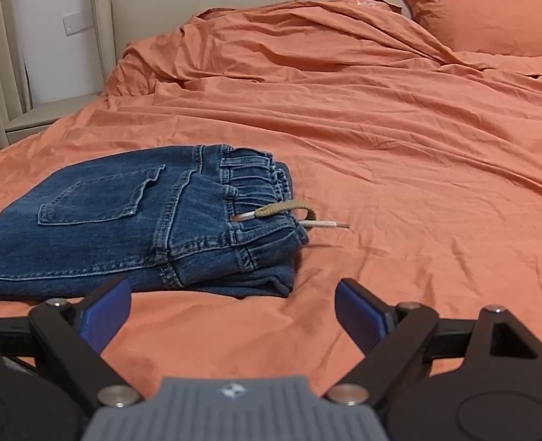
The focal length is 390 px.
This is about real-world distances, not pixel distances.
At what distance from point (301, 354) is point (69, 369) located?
0.649ft

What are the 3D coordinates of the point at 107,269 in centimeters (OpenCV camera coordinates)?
(-14.0, 4.4, 31.3)

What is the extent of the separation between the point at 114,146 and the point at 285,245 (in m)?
0.427

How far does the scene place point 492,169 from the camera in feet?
1.470

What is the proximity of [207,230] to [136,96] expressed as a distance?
2.609 feet

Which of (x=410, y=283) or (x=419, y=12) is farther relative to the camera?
(x=419, y=12)

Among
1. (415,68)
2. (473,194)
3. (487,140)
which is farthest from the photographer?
(415,68)

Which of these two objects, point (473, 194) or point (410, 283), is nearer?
point (410, 283)

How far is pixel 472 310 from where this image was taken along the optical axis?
9.98 inches

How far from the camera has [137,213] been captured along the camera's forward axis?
0.353 meters

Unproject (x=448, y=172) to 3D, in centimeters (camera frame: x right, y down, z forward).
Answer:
(23.2, -5.8, 46.5)

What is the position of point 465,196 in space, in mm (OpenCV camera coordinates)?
(228, -24, 413)

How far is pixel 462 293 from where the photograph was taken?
0.273 metres

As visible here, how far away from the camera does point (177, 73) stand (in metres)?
1.022

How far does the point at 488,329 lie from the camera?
8.1cm

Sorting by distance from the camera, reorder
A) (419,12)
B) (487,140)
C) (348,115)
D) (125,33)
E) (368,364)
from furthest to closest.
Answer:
(125,33)
(419,12)
(348,115)
(487,140)
(368,364)

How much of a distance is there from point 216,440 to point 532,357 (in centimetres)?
6.9

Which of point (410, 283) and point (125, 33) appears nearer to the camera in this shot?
point (410, 283)

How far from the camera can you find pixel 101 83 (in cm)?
155.5

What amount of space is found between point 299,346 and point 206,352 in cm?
6.4

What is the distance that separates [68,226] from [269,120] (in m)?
0.386

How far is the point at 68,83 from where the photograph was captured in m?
1.558

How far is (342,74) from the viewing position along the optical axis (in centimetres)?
95.6
